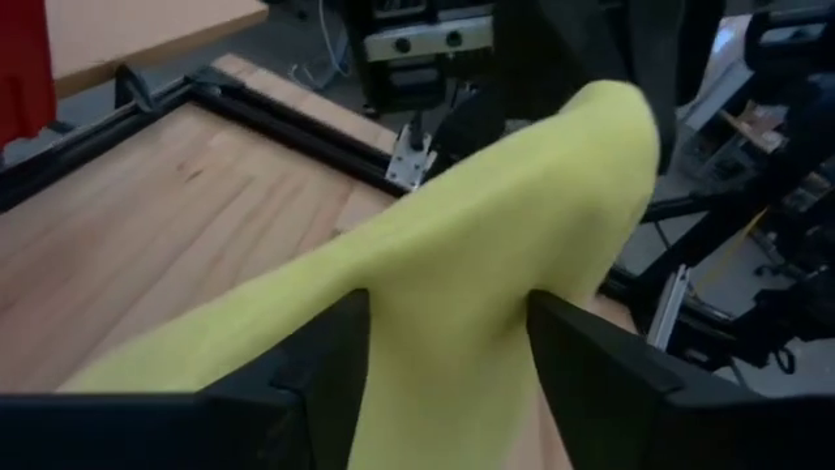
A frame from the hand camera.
Relative to the end effector, the yellow cloth seen at (517, 226) falls on the right.
Measured from the camera, the yellow cloth seen at (517, 226) is 10 centimetres away.
